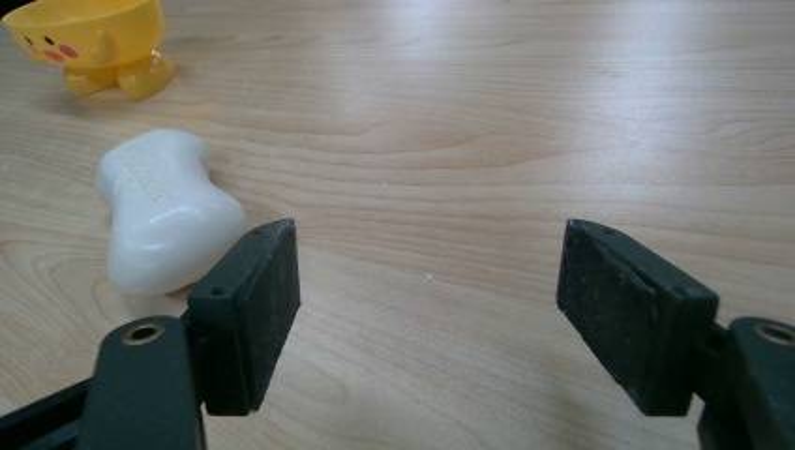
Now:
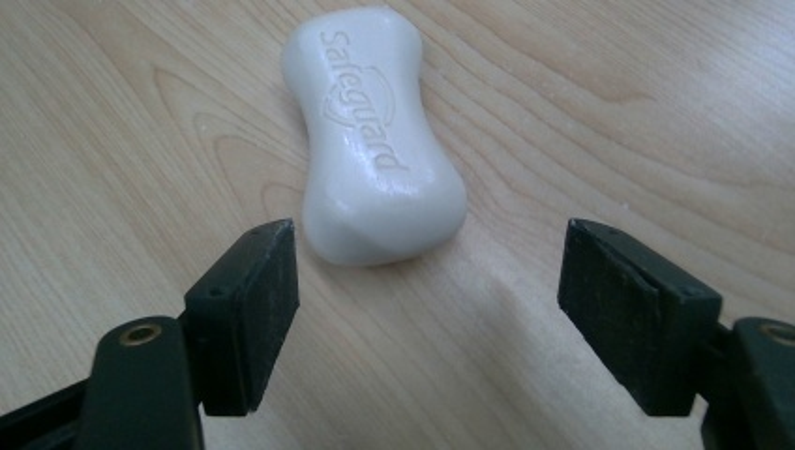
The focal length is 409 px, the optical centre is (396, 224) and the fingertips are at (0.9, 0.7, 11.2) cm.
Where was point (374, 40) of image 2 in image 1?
[155, 143]
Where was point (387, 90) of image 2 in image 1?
[165, 164]
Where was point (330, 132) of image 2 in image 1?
[122, 199]
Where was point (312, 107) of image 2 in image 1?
[111, 194]
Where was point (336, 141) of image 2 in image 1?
[126, 202]
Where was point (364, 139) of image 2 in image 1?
[146, 193]
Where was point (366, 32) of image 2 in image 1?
[149, 141]
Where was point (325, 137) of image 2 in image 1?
[119, 204]
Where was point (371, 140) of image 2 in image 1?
[151, 192]
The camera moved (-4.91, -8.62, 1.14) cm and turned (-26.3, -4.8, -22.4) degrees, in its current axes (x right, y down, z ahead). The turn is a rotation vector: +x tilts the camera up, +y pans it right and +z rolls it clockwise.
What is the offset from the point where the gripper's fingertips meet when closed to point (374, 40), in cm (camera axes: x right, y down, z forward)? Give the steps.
Same point in image 1: (155, 143)
Lens distortion: small
With the camera's turn undone = (155, 143) rotated by (26.3, 4.8, 22.4) degrees = (238, -187)
Shift in y = -187 - 40 = -227 px
Pixels from centre = -187 - 224 = -411 px
Depth = (focal length * move down - pixels from centre * move ahead) / shift = (409 * (-8.62) - (-411) * 1.14) / (-227) = (-3525.58 - (-468.54)) / (-227) = -3057.04 / (-227) = 13.5 cm
Right of the camera = (x - centre x) * depth / focal length = (374 - 396) * 13.5 / 409 = -0.7 cm
Down from the camera = (y - centre y) * depth / focal length = (40 - 224) * 13.5 / 409 = -6.1 cm
Offset = (right, down, depth) - fingertips = (-0.7, -6.1, 13.5) - (0.9, 0.7, 11.2) = (-1.6, -6.8, 2.3) cm
Between the fingers? no
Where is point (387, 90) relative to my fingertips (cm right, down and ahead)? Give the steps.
Same point in image 1: (165, 164)
Lens distortion: small
With the camera's turn undone = (165, 164) rotated by (26.3, 4.8, 22.4) degrees = (245, -150)
Shift in y = -150 - 90 = -240 px
Pixels from centre = -150 - 224 = -374 px
Depth = (focal length * move down - pixels from centre * move ahead) / shift = (409 * (-8.62) - (-374) * 1.14) / (-240) = (-3525.58 - (-426.36)) / (-240) = -3099.22 / (-240) = 12.9 cm
Right of the camera = (x - centre x) * depth / focal length = (387 - 396) * 12.9 / 409 = -0.3 cm
Down from the camera = (y - centre y) * depth / focal length = (90 - 224) * 12.9 / 409 = -4.2 cm
Offset = (right, down, depth) - fingertips = (-0.3, -4.2, 12.9) - (0.9, 0.7, 11.2) = (-1.2, -4.9, 1.7) cm
Between the fingers? no
